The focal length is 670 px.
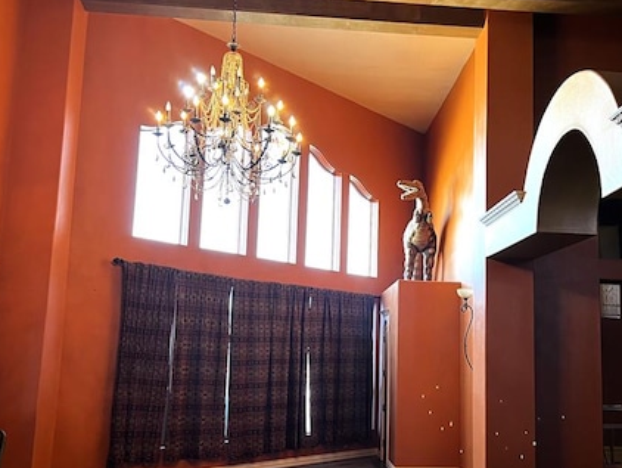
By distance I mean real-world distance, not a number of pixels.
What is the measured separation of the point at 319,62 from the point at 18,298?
4.63m

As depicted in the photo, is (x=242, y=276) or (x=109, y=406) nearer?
(x=109, y=406)

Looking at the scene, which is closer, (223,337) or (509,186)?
(509,186)

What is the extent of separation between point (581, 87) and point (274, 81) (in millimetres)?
5283

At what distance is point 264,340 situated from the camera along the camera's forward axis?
820cm

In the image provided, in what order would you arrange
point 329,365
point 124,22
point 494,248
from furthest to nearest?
point 329,365
point 124,22
point 494,248

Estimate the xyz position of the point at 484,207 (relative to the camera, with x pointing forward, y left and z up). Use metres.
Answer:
(6.42, -1.68, 0.26)

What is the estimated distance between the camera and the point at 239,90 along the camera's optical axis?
4.69 meters

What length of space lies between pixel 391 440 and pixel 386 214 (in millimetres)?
3371

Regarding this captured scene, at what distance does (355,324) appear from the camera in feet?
30.1

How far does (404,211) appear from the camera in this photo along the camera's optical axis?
1019cm

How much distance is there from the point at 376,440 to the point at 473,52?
5.29 meters

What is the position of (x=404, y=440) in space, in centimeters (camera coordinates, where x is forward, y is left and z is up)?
(778, -110, -243)

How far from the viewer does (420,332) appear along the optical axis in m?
7.97

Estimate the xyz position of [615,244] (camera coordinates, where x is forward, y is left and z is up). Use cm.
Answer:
(703, -329, -11)

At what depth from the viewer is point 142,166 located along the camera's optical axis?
7609 millimetres

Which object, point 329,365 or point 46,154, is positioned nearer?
point 46,154

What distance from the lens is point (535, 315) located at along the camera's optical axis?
21.5 feet

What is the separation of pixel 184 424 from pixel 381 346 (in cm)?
288

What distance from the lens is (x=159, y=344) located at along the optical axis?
734 cm

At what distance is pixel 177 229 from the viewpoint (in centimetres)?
782

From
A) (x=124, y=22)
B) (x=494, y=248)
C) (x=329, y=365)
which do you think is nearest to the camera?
(x=494, y=248)

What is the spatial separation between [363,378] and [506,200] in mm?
4356
